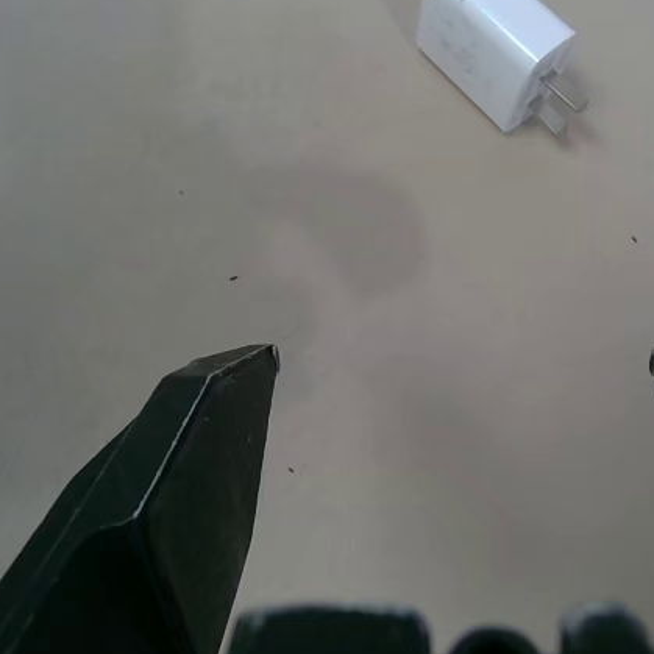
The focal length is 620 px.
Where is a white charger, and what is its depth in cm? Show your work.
Position in the image: (494, 31)
Edges: (462, 91), (542, 1)
Span in pixels = √((542 - 462)² + (91 - 1)²) = 120 px
Real span ≈ 3.8 cm
Distance from the camera = focal length × real span / span in pixels = 620 × 3.8 / 120 = 19.6 cm
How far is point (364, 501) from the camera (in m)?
0.159
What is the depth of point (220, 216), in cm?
18.9
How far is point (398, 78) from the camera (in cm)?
21.6
